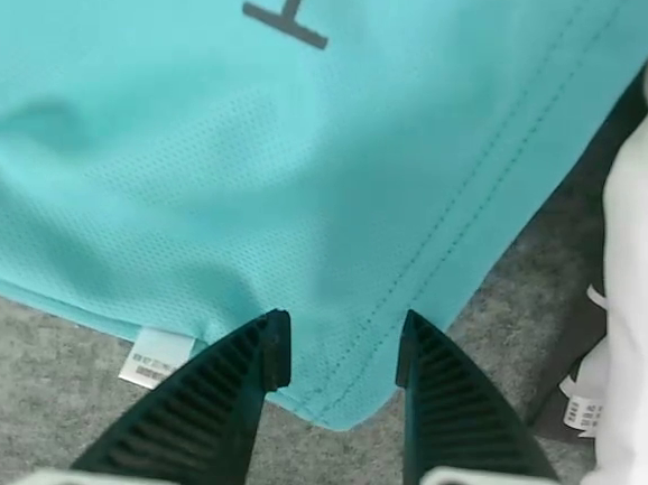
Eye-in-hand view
the teal shirt located at (181,142) range from camera: 119 mm
3D distance between the point at (370,77) and the teal shirt located at (181,142): 47 mm
the point at (645,236) or the point at (241,320) farther away: the point at (241,320)
closer to camera (the point at (289,451) vs the point at (585,197)): the point at (585,197)
farther of the point at (6,412) and the point at (140,313): the point at (6,412)
depth reading for the point at (370,77): 119 mm
the point at (585,197) to the point at (241,320) straight line: 98 mm
3D dist the point at (645,236) to the point at (289,451): 127 mm
